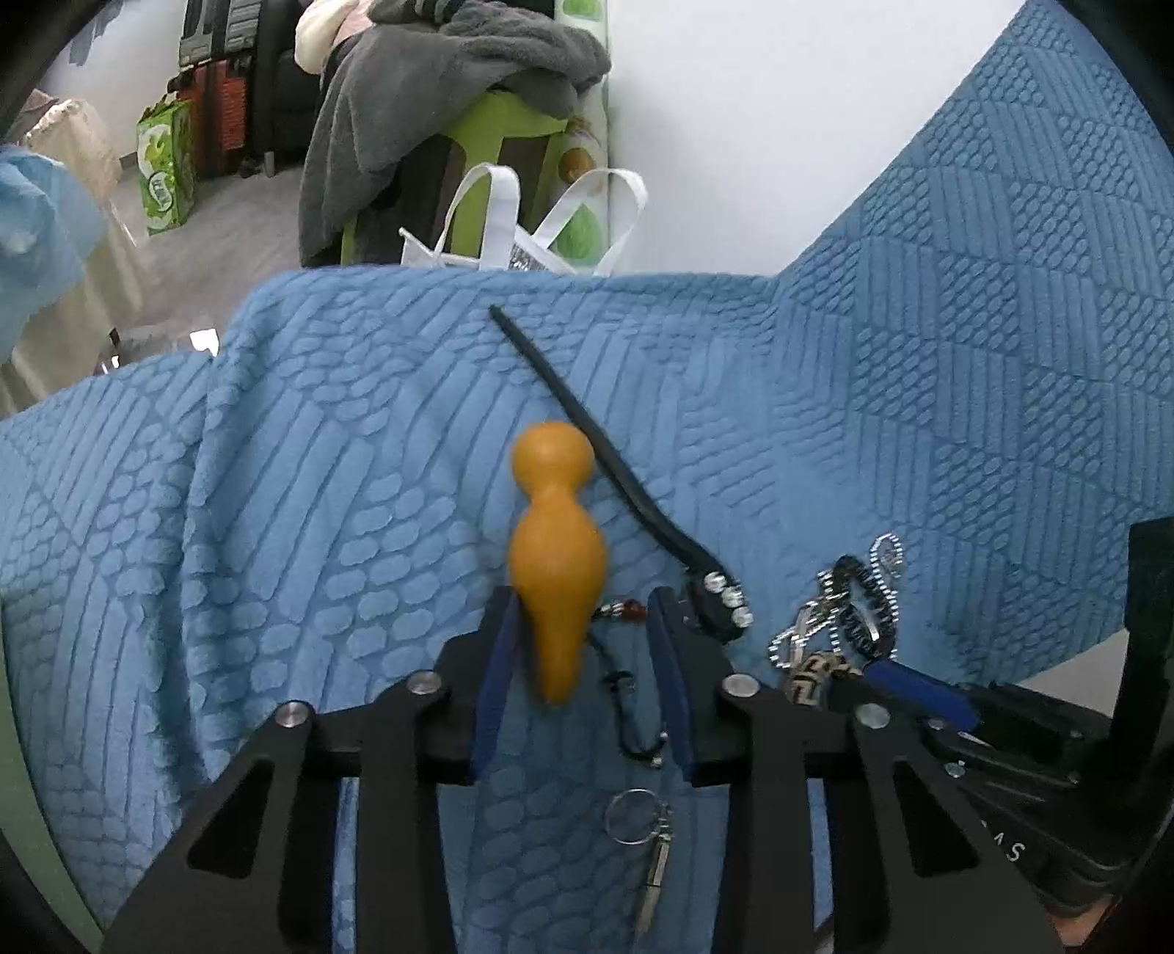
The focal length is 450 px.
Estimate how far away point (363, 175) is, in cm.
42.1
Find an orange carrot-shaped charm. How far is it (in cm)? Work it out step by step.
Location: (556, 558)
Opposite edges: (508, 563), (605, 563)
Apparent size = 605 - 508 = 97 px
True size: about 2.7 cm
Depth = focal length * true size / apparent size = 450 * 2.7 / 97 = 12.5 cm
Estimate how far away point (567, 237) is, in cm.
59.1
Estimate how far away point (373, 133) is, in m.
0.362
